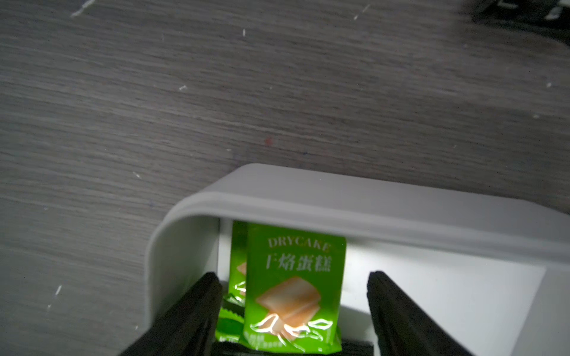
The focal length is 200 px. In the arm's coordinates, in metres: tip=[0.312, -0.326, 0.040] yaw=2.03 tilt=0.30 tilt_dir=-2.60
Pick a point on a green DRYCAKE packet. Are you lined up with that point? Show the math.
Green DRYCAKE packet: pixel (295, 261)
Where the gripper would land: (287, 286)
Error right in the picture ~ 0.004 m
Error up in the picture ~ 0.015 m
Picture right, in the arm's axes = (cos(yaw), sin(yaw)) = (cos(2.03), sin(2.03)) = (-0.443, 0.896)
Picture up, in the arm's axes = (-sin(yaw), cos(yaw)) = (-0.896, -0.443)
Move = error right * picture right + error up * picture up = 0.004 * (-0.443, 0.896) + 0.015 * (-0.896, -0.443) = (-0.015, -0.003) m
Target = tip + move = (0.312, -0.326) + (-0.015, -0.003) = (0.297, -0.329) m
Distance to move = sqrt((-0.015)**2 + (-0.003)**2) = 0.015 m
Lined up (within 0.02 m)? 0.015 < 0.02, so yes
